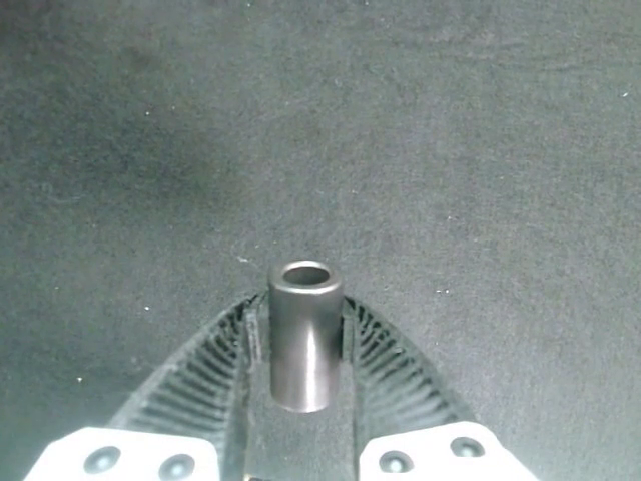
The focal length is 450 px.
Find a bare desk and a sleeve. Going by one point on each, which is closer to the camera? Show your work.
Bare desk: at (471, 141), depth ≈ 21.1 cm
Sleeve: at (303, 345), depth ≈ 12.1 cm
Compare the depths: 12.1 < 21.1
Closer: sleeve
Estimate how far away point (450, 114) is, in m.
0.208
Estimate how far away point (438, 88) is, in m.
0.207
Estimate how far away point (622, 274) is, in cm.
22.7
